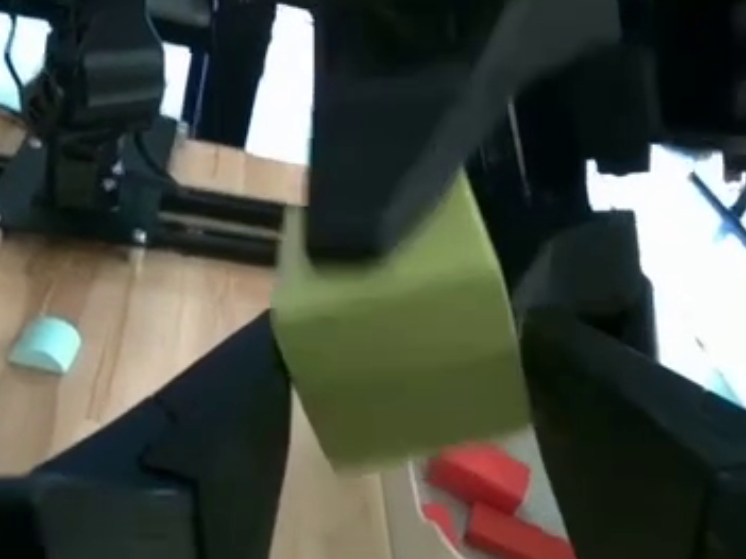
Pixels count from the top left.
If you ran a tape measure from the lens to each object, which of the red block at <477, 472> or the yellow-green block at <396, 339> would give the larger reading?
the red block

Rejecting the object shown lower in the frame, which of the yellow-green block at <396, 339> or the red block at <477, 472> would be chosen?
the yellow-green block

If you ran a tape measure from the lens to each object, which of the yellow-green block at <396, 339> or the red block at <477, 472> would give the larger reading?
the red block

Were the photo printed and hung upside down on a wall, which of the yellow-green block at <396, 339> or the red block at <477, 472> would be seen nearer the ceiling?
the red block

